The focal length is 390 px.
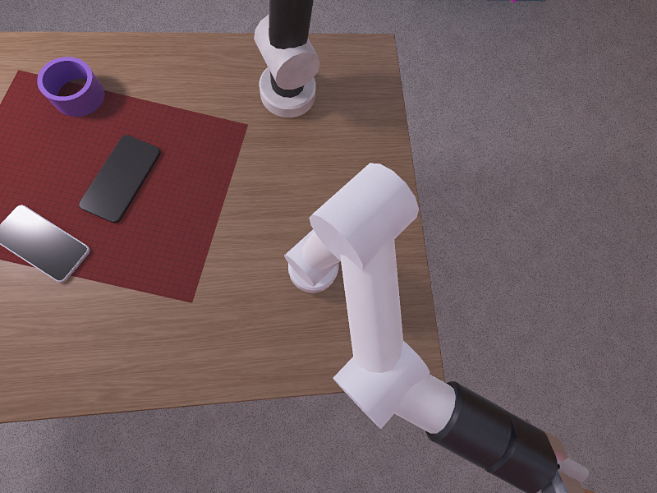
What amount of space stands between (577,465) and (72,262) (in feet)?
2.514

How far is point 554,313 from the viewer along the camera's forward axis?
1.606 m

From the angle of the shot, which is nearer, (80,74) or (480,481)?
(80,74)

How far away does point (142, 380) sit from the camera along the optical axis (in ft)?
2.053

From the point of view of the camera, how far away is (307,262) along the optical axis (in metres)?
0.553

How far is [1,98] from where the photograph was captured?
73.4 centimetres

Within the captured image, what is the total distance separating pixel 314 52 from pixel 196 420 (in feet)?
4.182

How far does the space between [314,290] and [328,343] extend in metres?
0.095

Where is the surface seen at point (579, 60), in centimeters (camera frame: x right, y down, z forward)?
(126.9, -94.1, 197.3)

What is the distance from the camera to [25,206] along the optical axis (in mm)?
675

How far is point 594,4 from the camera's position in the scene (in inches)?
82.02

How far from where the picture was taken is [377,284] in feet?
1.115

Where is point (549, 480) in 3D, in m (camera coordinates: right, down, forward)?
(0.211, 0.222, 0.371)

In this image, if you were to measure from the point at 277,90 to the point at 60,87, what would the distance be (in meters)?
0.417

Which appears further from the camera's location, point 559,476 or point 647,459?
point 647,459

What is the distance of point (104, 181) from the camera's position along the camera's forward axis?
2.294 ft

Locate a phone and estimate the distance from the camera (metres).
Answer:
(42, 243), 0.661 metres
